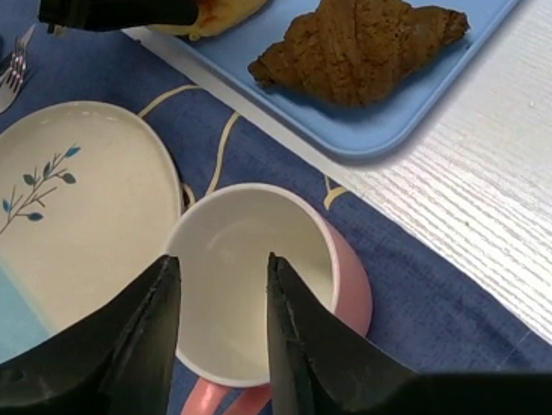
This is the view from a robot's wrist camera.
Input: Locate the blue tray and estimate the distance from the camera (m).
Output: 429,106, 0.33 m
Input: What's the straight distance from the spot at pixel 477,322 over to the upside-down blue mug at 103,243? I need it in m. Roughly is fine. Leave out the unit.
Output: not in the image
